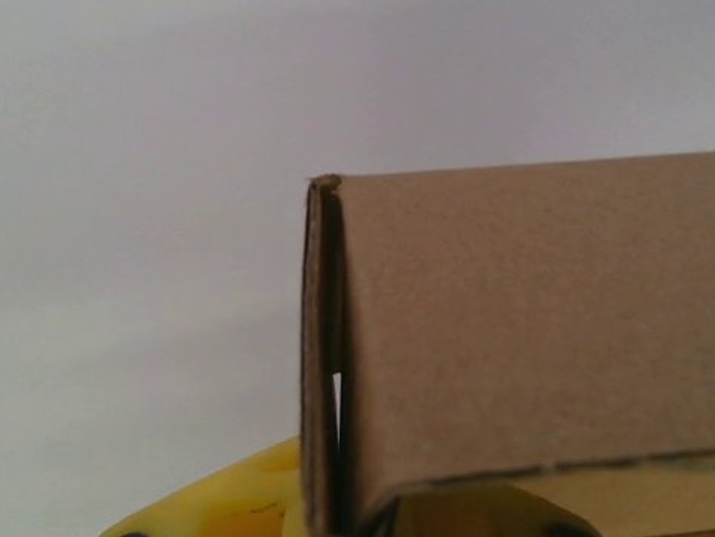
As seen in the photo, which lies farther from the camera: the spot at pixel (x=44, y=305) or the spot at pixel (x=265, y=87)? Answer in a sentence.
Of the spot at pixel (x=44, y=305) and the spot at pixel (x=265, y=87), the more distant from the viewpoint is the spot at pixel (x=265, y=87).
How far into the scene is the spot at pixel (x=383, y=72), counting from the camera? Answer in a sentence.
The range from the camera to the spot at pixel (x=383, y=72) is 13.0 inches.
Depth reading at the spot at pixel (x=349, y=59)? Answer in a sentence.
The estimated depth of the spot at pixel (x=349, y=59) from the camera is 13.1 inches.
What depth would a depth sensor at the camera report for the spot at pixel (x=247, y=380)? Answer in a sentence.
The spot at pixel (x=247, y=380) has a depth from the camera of 10.9 inches.
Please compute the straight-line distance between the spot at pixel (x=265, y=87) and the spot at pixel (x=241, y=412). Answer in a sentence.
The real-world distance between the spot at pixel (x=265, y=87) and the spot at pixel (x=241, y=412) is approximately 6.9 inches.
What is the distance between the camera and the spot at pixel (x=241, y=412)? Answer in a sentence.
From the viewpoint of this photo, the spot at pixel (x=241, y=412) is 10.7 inches away.
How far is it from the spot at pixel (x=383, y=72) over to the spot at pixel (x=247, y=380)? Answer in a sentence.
The 3D distance between the spot at pixel (x=383, y=72) and the spot at pixel (x=247, y=380) comes to 7.3 inches.
